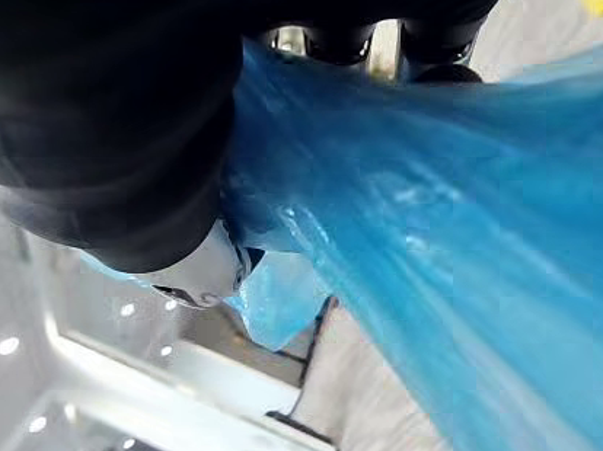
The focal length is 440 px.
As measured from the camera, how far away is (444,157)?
68mm

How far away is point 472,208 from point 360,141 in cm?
2.0

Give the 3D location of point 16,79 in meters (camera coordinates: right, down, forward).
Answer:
(-0.031, -0.016, 0.046)

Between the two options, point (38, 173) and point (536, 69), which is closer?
point (38, 173)

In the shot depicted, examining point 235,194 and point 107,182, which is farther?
point 235,194

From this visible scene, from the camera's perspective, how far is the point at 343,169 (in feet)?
0.24

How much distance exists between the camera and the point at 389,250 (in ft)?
0.23

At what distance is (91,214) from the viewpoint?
0.06 metres

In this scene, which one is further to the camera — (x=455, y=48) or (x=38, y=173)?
(x=455, y=48)

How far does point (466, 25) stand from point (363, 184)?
3.2 centimetres

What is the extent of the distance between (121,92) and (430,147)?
1.75 inches

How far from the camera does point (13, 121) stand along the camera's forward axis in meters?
0.05

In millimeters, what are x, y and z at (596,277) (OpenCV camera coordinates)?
(38, 7, 61)

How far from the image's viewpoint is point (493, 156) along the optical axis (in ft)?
0.22

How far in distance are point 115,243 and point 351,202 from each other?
0.04 metres

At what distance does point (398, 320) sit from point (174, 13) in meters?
0.05

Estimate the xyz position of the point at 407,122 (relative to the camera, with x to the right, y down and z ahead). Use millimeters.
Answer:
(16, -16, 71)

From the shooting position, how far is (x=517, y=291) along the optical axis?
0.208 feet

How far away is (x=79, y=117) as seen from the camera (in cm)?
5.0

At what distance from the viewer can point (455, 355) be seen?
6.6cm
